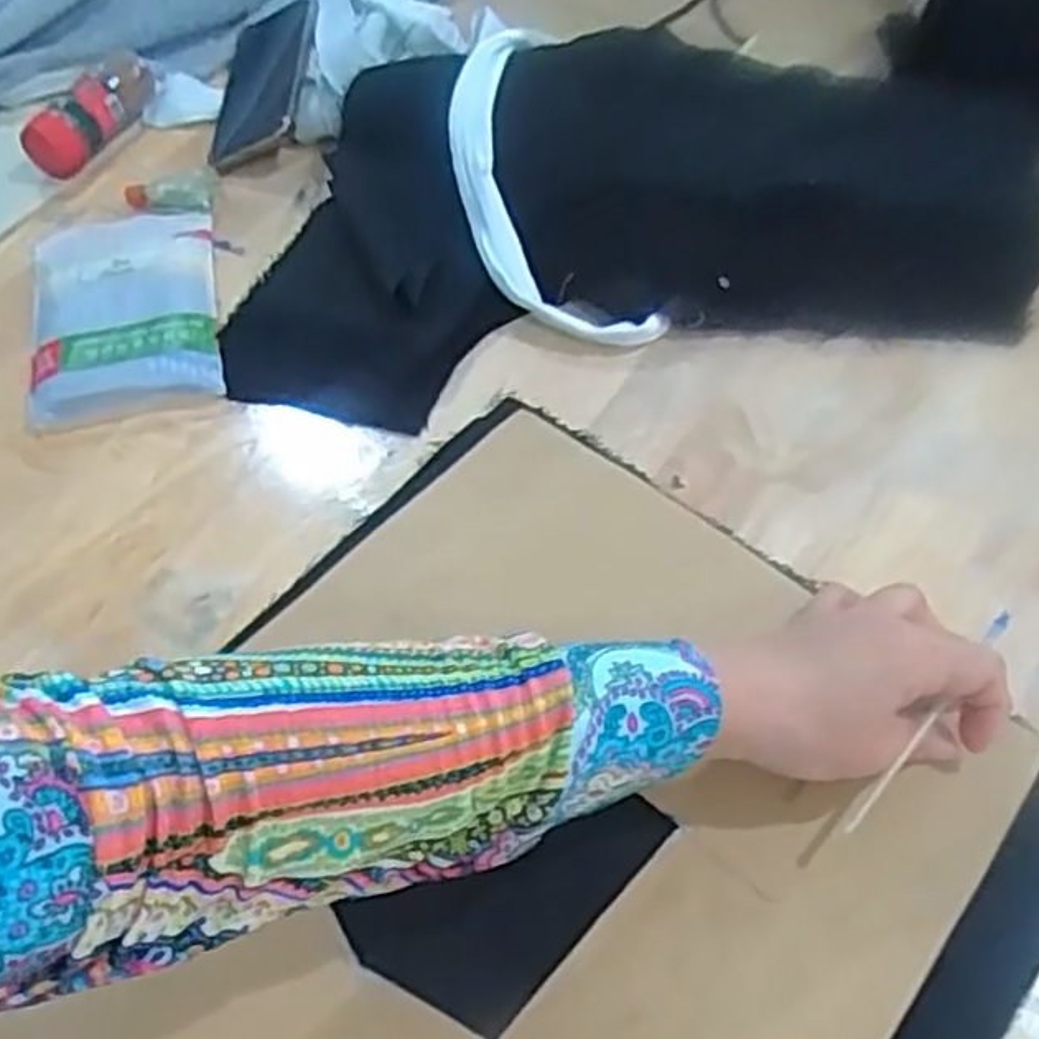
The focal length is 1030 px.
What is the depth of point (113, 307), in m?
0.630
